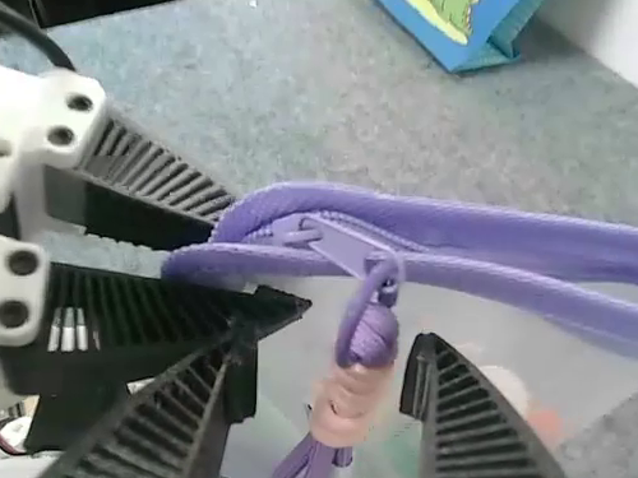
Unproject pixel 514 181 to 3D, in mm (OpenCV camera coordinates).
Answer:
(147, -43, 445)

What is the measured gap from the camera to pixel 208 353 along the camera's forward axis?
121mm

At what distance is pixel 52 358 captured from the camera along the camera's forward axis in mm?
124

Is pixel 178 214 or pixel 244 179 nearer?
pixel 178 214

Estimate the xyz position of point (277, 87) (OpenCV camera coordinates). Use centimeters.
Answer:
(-3.7, -13.4, 50.8)

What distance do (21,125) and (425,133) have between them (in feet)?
1.258

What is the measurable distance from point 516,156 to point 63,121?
39.2 cm

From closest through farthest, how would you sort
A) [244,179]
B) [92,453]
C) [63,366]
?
[92,453], [63,366], [244,179]

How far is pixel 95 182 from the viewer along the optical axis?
5.51 inches

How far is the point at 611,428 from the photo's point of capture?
1.082ft

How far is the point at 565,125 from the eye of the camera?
48.4 cm

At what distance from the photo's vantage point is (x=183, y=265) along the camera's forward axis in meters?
0.148

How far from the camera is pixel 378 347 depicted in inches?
5.59

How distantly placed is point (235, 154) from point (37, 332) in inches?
13.60

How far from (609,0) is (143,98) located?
1.336 ft

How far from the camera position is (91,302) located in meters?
0.131

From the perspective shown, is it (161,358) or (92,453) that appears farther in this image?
(161,358)

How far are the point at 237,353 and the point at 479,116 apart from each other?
16.42 inches

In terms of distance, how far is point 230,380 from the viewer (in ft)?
0.378

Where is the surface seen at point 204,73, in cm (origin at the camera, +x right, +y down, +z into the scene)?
(-10.3, -15.0, 51.7)

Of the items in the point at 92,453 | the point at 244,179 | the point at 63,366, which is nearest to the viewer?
the point at 92,453

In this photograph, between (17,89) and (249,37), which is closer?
(17,89)

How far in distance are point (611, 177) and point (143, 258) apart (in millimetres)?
348
